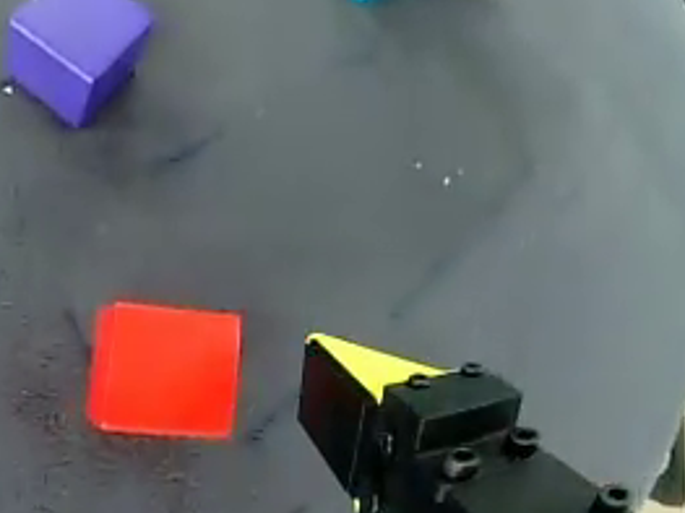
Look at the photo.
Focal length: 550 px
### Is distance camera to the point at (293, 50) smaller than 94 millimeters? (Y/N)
N

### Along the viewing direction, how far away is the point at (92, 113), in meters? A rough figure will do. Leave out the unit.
0.14

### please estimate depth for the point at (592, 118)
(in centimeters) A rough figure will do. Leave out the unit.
30

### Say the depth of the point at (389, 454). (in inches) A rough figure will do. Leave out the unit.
3

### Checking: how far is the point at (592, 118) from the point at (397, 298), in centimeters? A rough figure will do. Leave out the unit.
20

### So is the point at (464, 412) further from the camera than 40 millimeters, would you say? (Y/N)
Y

